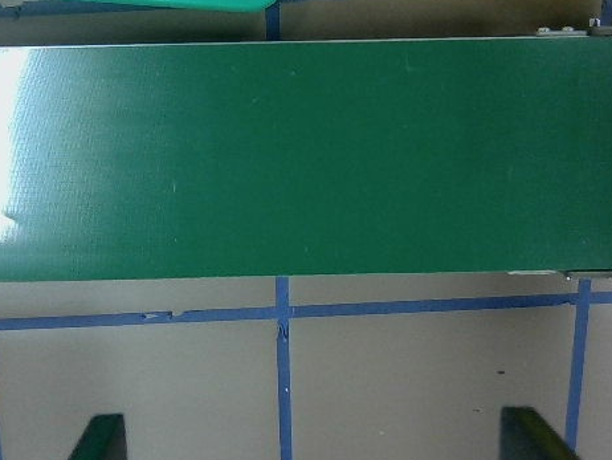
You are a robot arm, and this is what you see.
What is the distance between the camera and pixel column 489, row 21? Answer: approx. 44.1 centimetres
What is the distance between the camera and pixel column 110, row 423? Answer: approx. 13.8 centimetres
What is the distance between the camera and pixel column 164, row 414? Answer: approx. 51.7 centimetres
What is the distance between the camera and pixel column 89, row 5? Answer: approx. 41.8 centimetres
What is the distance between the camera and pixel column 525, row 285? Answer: approx. 50.2 centimetres
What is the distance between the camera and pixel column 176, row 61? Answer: approx. 36.8 centimetres
